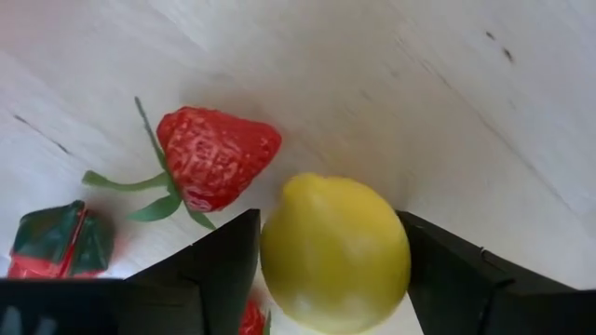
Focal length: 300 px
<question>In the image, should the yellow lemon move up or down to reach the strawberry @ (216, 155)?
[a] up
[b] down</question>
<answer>a</answer>
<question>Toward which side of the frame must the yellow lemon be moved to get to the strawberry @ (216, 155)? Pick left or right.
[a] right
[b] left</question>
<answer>b</answer>
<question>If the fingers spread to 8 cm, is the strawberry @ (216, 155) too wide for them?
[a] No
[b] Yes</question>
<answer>a</answer>
